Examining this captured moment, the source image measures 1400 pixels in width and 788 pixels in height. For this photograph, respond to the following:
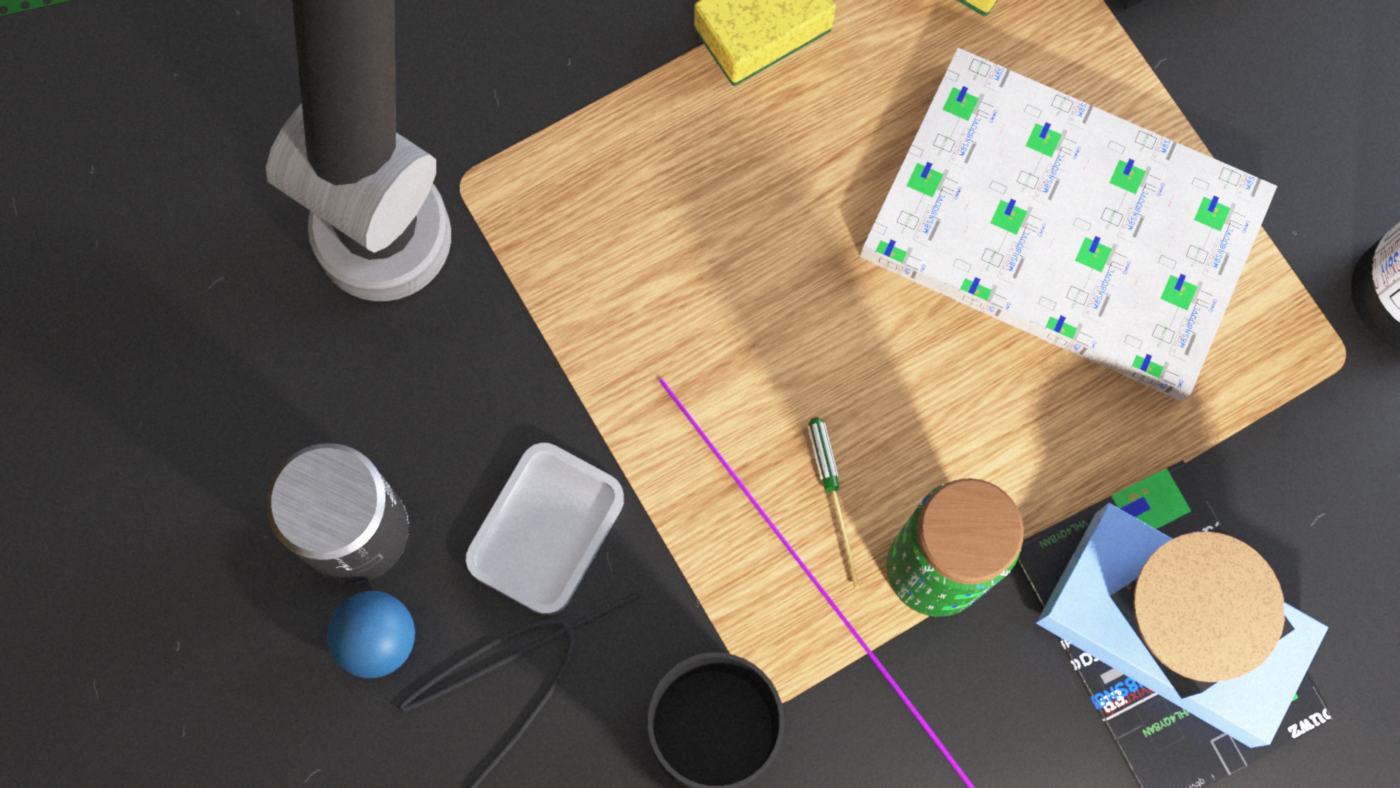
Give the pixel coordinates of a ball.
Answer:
[370, 634]

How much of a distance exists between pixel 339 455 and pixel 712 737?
1.010ft

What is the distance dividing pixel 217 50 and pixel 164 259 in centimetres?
16.4

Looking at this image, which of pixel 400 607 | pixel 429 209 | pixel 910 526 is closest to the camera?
pixel 910 526

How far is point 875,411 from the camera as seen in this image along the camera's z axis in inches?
48.42

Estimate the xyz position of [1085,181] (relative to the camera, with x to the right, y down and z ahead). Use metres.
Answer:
(0.274, -0.151, 1.252)

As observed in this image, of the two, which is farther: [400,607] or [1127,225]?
[1127,225]

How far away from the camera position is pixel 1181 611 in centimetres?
109.4

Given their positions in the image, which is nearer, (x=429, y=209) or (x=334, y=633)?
(x=334, y=633)

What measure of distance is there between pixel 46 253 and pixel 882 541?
624mm

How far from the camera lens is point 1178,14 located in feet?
4.30

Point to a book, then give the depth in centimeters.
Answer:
(1070, 224), 124.4 centimeters

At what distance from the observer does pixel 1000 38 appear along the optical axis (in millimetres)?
1302

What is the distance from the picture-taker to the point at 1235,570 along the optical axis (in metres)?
1.10

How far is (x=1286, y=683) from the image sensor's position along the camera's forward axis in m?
1.14

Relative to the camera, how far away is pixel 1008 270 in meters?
1.23

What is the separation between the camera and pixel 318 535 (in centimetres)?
109.3

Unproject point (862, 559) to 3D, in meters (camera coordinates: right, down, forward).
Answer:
(0.111, 0.113, 1.204)

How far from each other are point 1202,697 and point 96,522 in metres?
0.75
